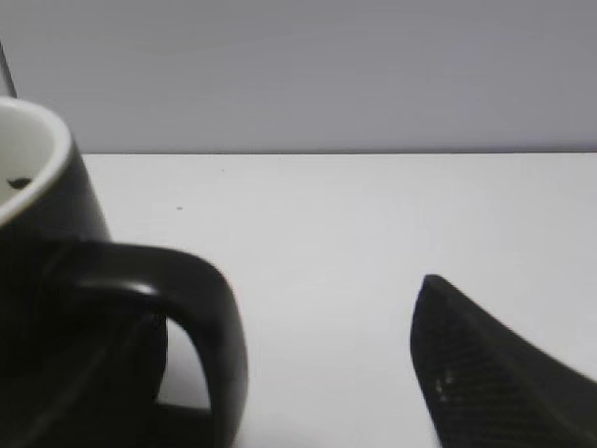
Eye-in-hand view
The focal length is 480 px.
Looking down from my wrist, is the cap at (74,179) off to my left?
I can't see the cap here.
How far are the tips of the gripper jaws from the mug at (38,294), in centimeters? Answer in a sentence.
Distance from the claw tips to the mug at (38,294) is estimated at 6.0 cm.
